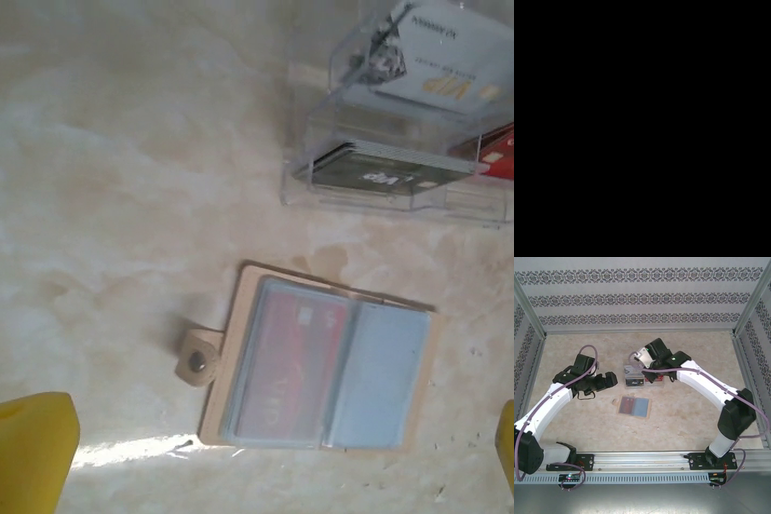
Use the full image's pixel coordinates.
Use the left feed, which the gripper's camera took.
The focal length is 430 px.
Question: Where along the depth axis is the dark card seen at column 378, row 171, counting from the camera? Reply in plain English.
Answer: It's about 230 millimetres away.

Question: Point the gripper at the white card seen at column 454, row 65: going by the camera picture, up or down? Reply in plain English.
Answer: I'd say up.

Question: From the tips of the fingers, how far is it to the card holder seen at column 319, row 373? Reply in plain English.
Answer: About 171 millimetres from the card holder seen at column 319, row 373.

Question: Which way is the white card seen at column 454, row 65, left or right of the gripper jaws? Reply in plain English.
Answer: Right, as far as I can tell.

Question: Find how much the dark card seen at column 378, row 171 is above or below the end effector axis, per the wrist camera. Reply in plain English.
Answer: Moving 15 millimetres up aligns it.

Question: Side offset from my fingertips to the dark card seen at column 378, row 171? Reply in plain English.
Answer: 49 millimetres right, more or less.

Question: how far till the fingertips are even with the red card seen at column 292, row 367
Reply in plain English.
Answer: Roughly 130 millimetres ahead of the tips.

